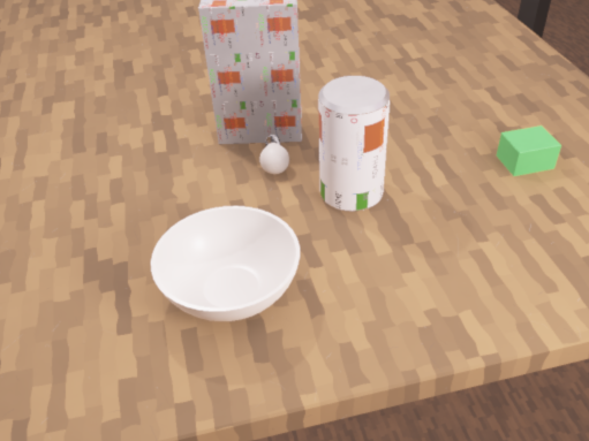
What is the distance between the point at (x=240, y=314) and the box at pixel (x=253, y=59), measured point to point (millimeters)? Reply in plain English.
Answer:
approx 301 mm
Are the camera and the can at pixel (x=353, y=142) separated by more than 1000 mm? Return a boolean.
Answer:
false
How far from the can at pixel (x=353, y=142) is the block at pixel (x=528, y=151) (millimeters)? Reply in plain English.
Answer:
I'd say 203 mm.
How far away from the viewer does the block at pixel (x=528, y=151) sit (millimeters)? Reply in plain English.
Answer:
It's roughly 654 mm from the lens.
need distance the point at (x=25, y=13) to the bulb at pixel (x=273, y=156)
(Unit: millimeters) Reply in plain English.
Answer:
That's roughly 643 mm.
Give the depth of the box at pixel (x=253, y=59) relative to the camera. (Unit: millimeters) Reply in plain English.
Answer:
669 mm or so.
What's the camera depth reading for the bulb at pixel (x=273, y=156) (millimeters)? Reply in plain English.
Answer:
The bulb at pixel (x=273, y=156) sits about 671 mm away.
